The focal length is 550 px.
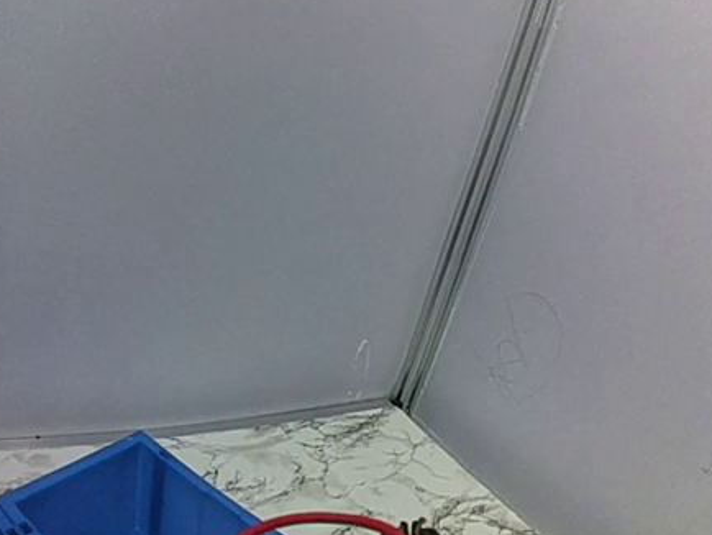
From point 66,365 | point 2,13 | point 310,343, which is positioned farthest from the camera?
point 310,343

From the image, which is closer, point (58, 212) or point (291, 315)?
point (58, 212)

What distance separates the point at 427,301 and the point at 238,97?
42.0 cm

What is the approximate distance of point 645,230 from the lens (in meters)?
0.574

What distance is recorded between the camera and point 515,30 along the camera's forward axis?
0.689m

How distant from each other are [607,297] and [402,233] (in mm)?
277

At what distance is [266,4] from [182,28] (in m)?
0.088

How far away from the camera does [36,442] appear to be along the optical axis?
1.693ft

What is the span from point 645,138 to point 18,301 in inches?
27.65

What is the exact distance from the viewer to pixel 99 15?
421 mm

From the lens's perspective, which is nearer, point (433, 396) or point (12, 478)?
point (12, 478)

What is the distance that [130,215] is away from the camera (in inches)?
20.40

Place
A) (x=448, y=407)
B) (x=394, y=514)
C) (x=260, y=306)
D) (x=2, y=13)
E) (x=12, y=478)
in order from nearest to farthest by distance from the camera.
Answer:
(x=2, y=13) < (x=12, y=478) < (x=394, y=514) < (x=260, y=306) < (x=448, y=407)

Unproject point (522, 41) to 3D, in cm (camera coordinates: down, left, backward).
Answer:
(-30.9, -22.3, -68.9)

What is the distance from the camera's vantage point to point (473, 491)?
662mm

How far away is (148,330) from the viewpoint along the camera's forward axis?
57.9cm

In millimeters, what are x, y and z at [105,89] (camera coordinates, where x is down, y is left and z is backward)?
(-160, 230, -454)

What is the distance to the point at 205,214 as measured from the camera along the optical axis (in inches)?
22.22

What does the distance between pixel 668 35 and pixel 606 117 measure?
131mm

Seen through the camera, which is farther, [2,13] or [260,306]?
[260,306]

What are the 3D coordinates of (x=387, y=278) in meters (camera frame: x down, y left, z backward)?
(0.014, -0.043, -0.750)

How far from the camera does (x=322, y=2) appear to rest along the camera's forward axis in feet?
1.744

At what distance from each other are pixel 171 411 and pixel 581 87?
25.74 inches
